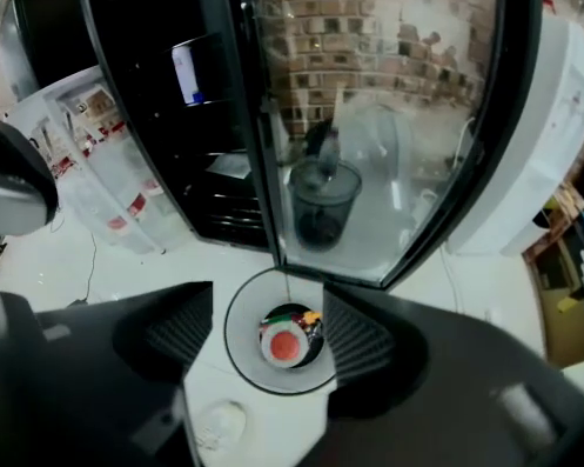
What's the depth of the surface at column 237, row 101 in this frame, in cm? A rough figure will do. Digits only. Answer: 19
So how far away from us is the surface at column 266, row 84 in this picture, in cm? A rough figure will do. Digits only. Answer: 18
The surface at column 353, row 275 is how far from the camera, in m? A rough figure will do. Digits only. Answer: 0.56
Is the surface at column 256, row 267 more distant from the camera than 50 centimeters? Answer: yes
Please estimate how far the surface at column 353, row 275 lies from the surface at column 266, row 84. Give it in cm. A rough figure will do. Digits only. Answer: 55
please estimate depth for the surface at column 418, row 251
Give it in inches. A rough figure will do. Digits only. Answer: 15
